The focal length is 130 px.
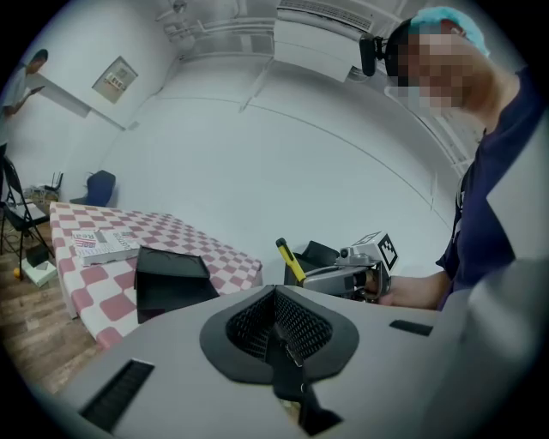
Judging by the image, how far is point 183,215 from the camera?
1075mm

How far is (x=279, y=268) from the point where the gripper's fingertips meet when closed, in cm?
101.7

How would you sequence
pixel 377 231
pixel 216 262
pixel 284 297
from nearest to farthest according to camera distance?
pixel 284 297
pixel 216 262
pixel 377 231

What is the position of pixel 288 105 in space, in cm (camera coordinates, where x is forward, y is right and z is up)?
(108.6, 15.5, 120.3)

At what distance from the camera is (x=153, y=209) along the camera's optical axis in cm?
107.9

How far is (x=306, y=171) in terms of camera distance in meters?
1.07

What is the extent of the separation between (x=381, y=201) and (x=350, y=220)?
1.370 ft

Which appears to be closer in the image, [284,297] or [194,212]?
[284,297]

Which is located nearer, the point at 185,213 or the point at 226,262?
the point at 226,262

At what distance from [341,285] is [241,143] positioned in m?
1.28

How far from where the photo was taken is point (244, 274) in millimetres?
693

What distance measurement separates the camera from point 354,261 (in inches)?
7.78

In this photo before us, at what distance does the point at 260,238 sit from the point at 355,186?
0.98 metres

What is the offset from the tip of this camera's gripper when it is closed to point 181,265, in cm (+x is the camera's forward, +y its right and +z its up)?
(27.7, -33.4, -10.8)

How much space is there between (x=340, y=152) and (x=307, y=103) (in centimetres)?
66.1

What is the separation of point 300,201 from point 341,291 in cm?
95.1

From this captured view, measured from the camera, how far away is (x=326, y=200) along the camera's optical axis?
1059 millimetres

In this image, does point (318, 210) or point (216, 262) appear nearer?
point (216, 262)

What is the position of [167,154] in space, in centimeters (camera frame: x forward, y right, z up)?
(108.5, -115.2, 70.9)

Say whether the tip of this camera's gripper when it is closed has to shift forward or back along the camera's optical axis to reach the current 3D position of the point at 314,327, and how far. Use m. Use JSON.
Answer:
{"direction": "back", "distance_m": 0.053}

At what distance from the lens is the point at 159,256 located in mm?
353

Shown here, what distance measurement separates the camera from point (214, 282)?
0.50 meters

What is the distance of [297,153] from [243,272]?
1.04 meters

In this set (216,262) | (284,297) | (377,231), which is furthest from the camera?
(377,231)

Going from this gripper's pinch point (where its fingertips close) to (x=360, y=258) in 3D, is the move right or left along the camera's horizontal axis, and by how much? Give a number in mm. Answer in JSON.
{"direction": "right", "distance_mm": 138}

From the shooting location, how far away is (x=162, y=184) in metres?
1.08

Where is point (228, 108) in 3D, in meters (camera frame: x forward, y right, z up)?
(1.097, -0.486, 1.203)
